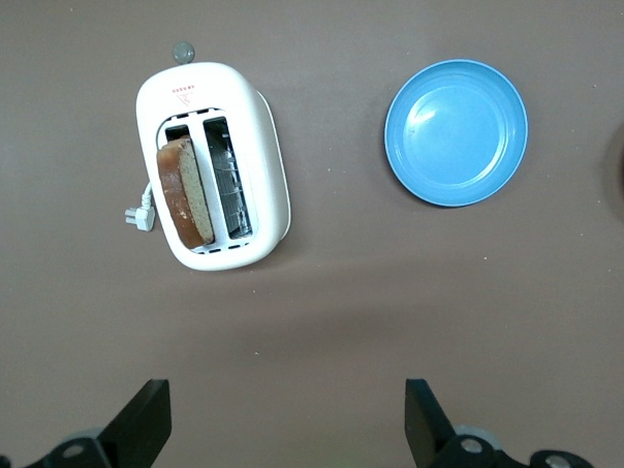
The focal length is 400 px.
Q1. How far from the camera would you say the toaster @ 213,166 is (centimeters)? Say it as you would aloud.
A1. forty-three centimetres

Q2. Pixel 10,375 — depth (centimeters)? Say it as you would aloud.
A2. sixty-four centimetres

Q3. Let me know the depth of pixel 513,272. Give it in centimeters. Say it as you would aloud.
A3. sixty centimetres

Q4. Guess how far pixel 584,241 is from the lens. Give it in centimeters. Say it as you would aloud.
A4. fifty-nine centimetres

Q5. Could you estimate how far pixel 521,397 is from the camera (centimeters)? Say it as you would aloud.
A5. sixty-three centimetres

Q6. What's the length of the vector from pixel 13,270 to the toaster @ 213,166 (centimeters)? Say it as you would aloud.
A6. forty-two centimetres

